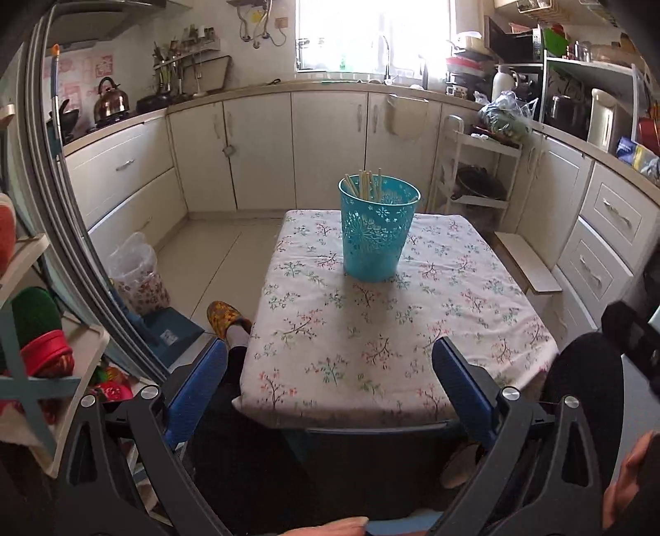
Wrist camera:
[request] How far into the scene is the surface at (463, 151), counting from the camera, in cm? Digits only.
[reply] 106.5
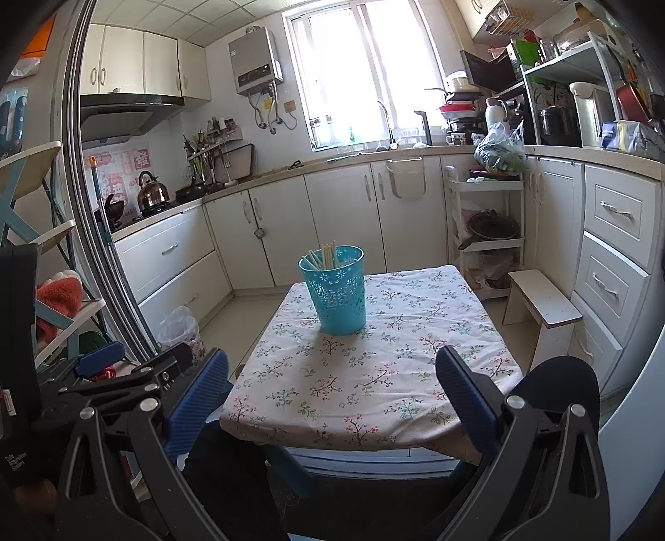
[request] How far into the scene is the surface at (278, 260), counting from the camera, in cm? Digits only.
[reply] 162.6
